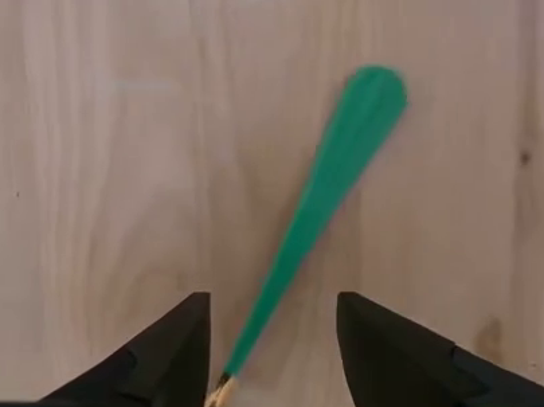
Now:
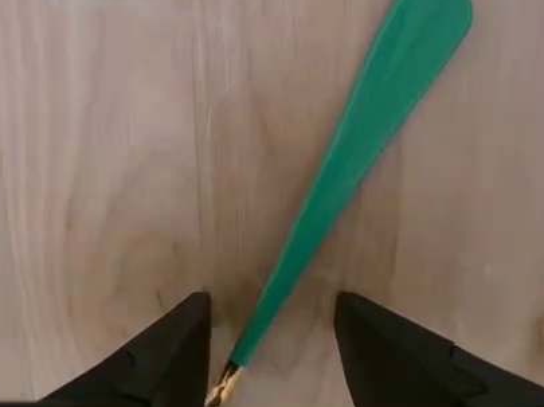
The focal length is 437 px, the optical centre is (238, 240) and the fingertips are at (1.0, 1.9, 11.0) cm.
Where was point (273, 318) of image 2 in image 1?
[261, 331]
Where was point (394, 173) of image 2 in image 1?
[355, 217]
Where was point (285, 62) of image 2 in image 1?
[266, 133]
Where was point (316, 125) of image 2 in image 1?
[290, 178]
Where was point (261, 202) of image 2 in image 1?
[247, 241]
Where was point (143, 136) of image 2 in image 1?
[154, 184]
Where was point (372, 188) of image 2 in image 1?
[338, 228]
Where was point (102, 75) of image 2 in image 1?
[123, 140]
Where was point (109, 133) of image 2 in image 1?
[127, 182]
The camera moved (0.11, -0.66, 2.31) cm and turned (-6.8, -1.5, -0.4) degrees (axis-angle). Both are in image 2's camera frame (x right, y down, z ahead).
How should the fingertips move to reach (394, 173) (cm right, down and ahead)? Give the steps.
Same point in image 1: (355, 217)
Lens distortion: small
Corrected for the turn = (355, 217) rotated by (6.8, 1.5, 0.4) degrees = (369, 165)
Disparity in x = 369 − 394 = -25 px
Pixels from centre = 369 − 238 = 131 px
Depth = (focal length × move right − pixels from centre × move ahead) ÷ disparity = (437 × 0.11 − 131 × 2.31) ÷ (-25) = (48.07 − 302.61) ÷ (-25) = -254.54 ÷ (-25) = 10.2 cm
Right of the camera = (x − centre x) × depth ÷ focal length = (394 − 238) × 10.2 ÷ 437 = 3.6 cm
Down from the camera = (y − centre y) × depth ÷ focal length = (173 − 240) × 10.2 ÷ 437 = -1.6 cm
Offset = (right, down, depth) − fingertips = (3.6, -1.6, 10.2) − (1.0, 1.9, 11.0) = (2.6, -3.5, -0.8) cm
Between the fingers? no
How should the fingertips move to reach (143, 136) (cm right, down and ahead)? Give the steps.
Same point in image 1: (154, 184)
Lens distortion: small
Corrected for the turn = (154, 184) rotated by (6.8, 1.5, 0.4) degrees = (165, 130)
Disparity in x = 165 − 143 = 22 px
Pixels from centre = 165 − 238 = -73 px
Depth = (focal length × move right − pixels from centre × move ahead) ÷ disparity = (437 × 0.11 − (-73) × 2.31) ÷ 22 = (48.07 − (-168.63)) ÷ 22 = 216.7 ÷ 22 = 9.8 cm
Right of the camera = (x − centre x) × depth ÷ focal length = (143 − 238) × 9.8 ÷ 437 = -2.1 cm
Down from the camera = (y − centre y) × depth ÷ focal length = (136 − 240) × 9.8 ÷ 437 = -2.3 cm
Offset = (right, down, depth) − fingertips = (-2.1, -2.3, 9.8) − (1.0, 1.9, 11.0) = (-3.1, -4.2, -1.2) cm
Between the fingers? no
